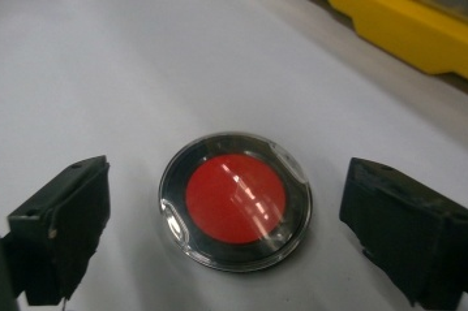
The real width of the red disc is roughly 1.5 in.
The red disc appears at a camera distance of 4.4 in.
